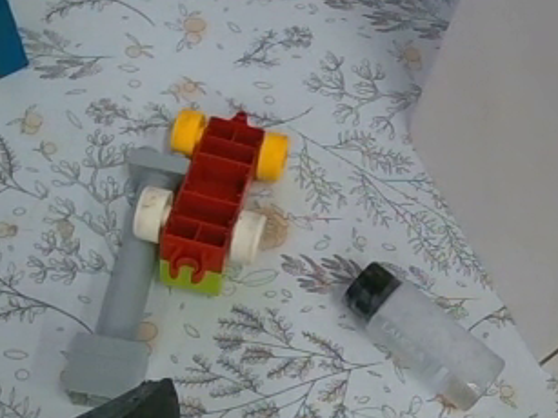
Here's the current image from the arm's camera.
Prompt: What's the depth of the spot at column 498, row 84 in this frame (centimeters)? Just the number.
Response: 37.9

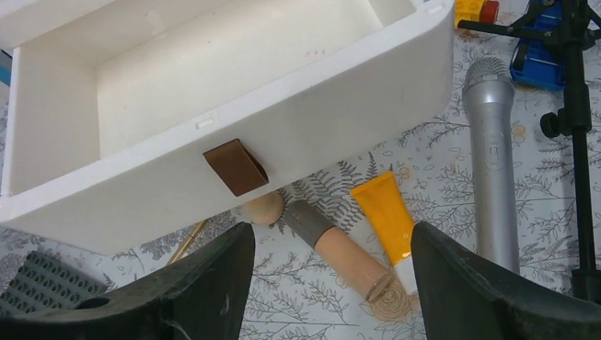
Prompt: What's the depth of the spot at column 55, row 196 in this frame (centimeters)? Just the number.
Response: 21.0

